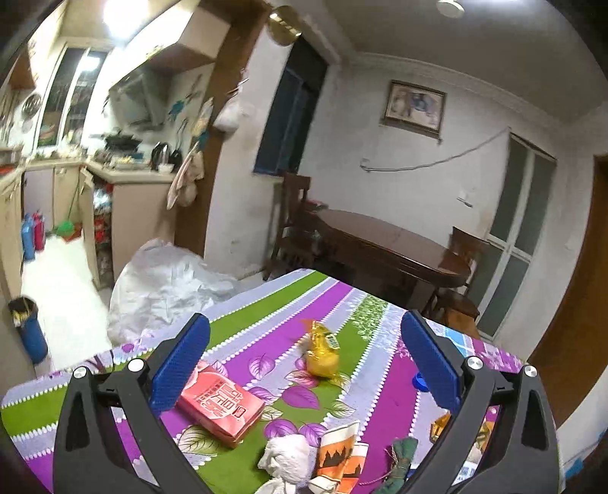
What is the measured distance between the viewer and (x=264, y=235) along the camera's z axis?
6.917 feet

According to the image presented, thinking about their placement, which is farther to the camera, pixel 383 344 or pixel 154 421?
pixel 383 344

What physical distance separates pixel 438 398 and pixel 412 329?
1.49 inches

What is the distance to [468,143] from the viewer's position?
1.673m

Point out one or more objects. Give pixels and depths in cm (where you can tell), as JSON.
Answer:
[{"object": "green knotted scrap", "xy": [401, 456]}, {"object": "crumpled white tissue", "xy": [288, 460]}, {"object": "orange-and-white paper packet", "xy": [344, 456]}, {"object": "red carton", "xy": [220, 409], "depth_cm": 17.6}, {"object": "yellow foil wrapper", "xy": [322, 355], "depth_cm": 29.9}, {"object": "blue bottle cap", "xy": [420, 381]}]

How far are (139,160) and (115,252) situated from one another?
0.794m

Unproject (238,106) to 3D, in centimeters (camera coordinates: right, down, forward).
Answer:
(-41.4, -89.4, 118.6)

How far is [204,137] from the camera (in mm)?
1254

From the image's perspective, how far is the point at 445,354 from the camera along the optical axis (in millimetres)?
71

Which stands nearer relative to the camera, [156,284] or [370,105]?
[156,284]

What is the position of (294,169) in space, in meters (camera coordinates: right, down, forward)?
(-0.115, -0.878, 2.358)

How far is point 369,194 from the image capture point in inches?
88.52

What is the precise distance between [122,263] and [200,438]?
4.954 ft

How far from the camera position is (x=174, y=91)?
4.581ft

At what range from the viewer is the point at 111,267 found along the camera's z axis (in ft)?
3.758

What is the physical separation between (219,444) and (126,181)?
145.3cm

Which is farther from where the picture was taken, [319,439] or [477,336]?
[477,336]

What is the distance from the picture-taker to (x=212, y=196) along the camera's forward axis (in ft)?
4.519
